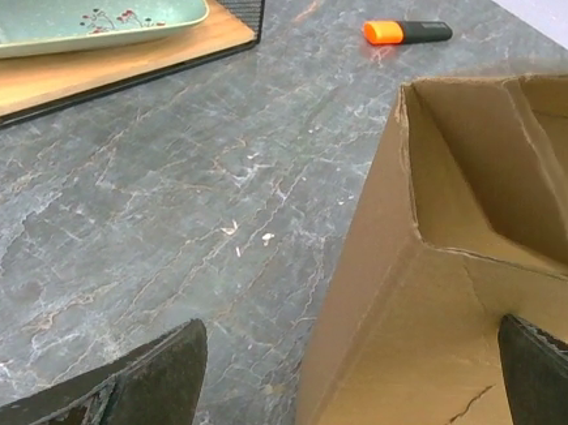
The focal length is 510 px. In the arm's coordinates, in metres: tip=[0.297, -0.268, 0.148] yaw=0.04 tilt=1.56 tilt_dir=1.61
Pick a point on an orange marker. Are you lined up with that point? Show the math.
Orange marker: pixel (381, 31)
Going straight down, the gripper lands at: (329, 387)
Gap right in the picture ≈ 0.051 m
Gap up in the picture ≈ 0.418 m
Picture right, in the arm's axes = (cos(yaw), sin(yaw)) = (cos(0.04), sin(0.04)) = (0.999, 0.040)
Picture up, in the arm's axes = (-sin(yaw), cos(yaw)) = (-0.040, 0.999)
Move = gap right × picture right + gap up × picture up = 0.051 × (0.999, 0.040) + 0.418 × (-0.040, 0.999) = (0.034, 0.420) m
New position = tip + move = (0.297, -0.268) + (0.034, 0.420) = (0.331, 0.152) m
Length of the move = √(0.034² + 0.420²) = 0.421 m
Lined up (within 0.02 m)? 0.421 ≥ 0.02, so no
